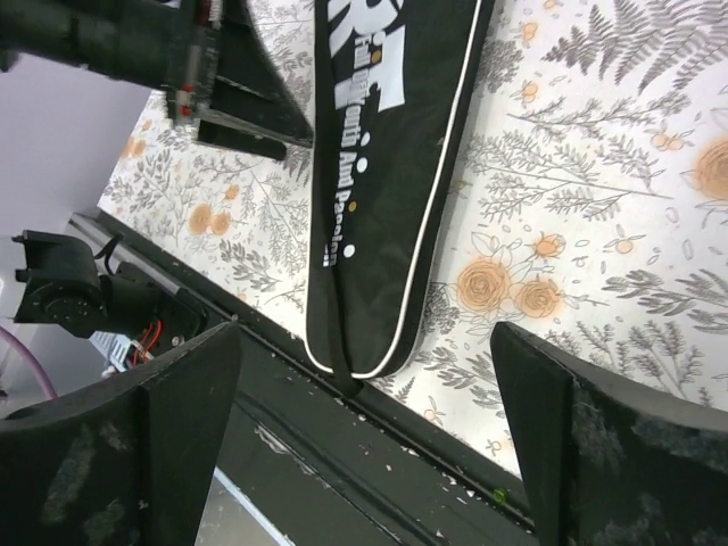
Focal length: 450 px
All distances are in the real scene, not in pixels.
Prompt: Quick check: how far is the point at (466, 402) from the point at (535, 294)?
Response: Measured point to point, the point at (466, 402) and the point at (535, 294) are 9.1 centimeters apart.

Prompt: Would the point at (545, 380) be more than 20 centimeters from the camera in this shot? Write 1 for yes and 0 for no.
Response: 0

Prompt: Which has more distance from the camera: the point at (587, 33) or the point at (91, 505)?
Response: Of the point at (91, 505) and the point at (587, 33), the more distant from the viewpoint is the point at (587, 33).

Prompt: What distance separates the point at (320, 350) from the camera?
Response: Looking through the camera, the point at (320, 350) is about 36.2 centimeters away.

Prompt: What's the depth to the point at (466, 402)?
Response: Along the camera's viewing axis, the point at (466, 402) is 32.0 centimeters out.

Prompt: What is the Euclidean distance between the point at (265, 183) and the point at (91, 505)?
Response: From the point at (265, 183) to the point at (91, 505) it is 44.6 centimeters.

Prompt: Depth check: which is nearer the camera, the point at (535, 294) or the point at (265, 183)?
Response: Looking at the point at (535, 294) and the point at (265, 183), what sits nearer the lens is the point at (535, 294).

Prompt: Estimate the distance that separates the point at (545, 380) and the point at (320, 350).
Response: Measured in 3D, the distance from the point at (545, 380) to the point at (320, 350) is 27.0 centimeters.

